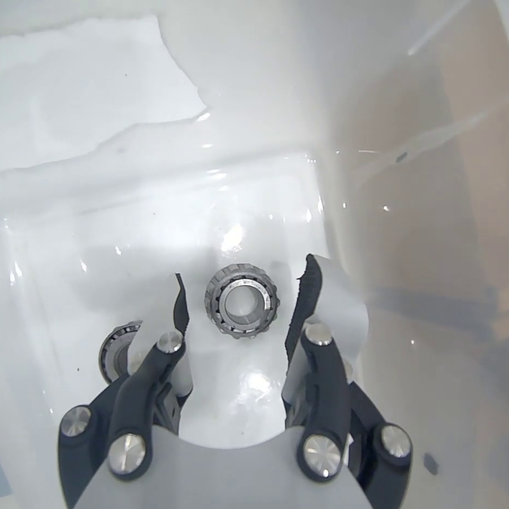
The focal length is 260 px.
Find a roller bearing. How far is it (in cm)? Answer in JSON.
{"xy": [239, 303], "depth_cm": 13.4}
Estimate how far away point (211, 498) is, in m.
0.050
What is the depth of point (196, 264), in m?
0.139
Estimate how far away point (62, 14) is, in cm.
12.2
